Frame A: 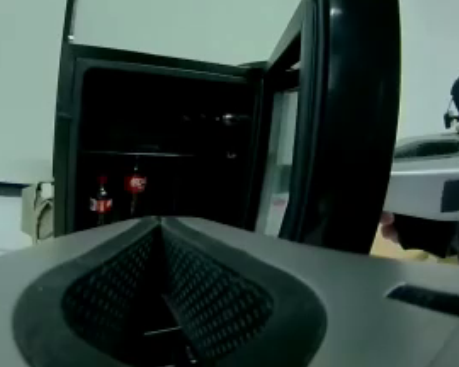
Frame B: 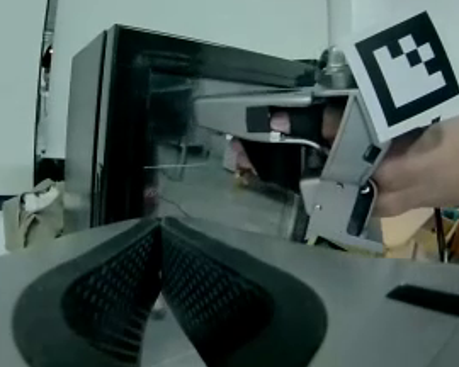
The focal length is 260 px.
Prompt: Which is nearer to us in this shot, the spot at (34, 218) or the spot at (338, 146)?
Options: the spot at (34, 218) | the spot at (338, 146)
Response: the spot at (338, 146)

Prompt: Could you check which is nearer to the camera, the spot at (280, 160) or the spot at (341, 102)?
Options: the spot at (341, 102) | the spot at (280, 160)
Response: the spot at (341, 102)

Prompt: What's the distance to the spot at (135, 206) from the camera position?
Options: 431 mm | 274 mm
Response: 274 mm

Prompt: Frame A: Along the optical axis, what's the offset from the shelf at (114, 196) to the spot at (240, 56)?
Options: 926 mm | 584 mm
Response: 584 mm

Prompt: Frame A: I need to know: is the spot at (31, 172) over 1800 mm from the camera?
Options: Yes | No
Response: No

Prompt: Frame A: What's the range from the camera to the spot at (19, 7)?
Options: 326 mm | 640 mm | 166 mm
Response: 640 mm

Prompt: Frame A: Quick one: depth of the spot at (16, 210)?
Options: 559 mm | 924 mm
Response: 924 mm

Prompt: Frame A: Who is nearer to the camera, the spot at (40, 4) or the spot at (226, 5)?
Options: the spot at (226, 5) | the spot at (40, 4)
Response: the spot at (40, 4)

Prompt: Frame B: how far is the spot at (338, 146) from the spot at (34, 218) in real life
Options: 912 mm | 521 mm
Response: 912 mm

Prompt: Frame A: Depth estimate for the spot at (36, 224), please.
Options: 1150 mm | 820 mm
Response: 820 mm

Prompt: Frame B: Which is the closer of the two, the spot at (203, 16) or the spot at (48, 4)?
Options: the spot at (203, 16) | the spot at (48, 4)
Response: the spot at (48, 4)

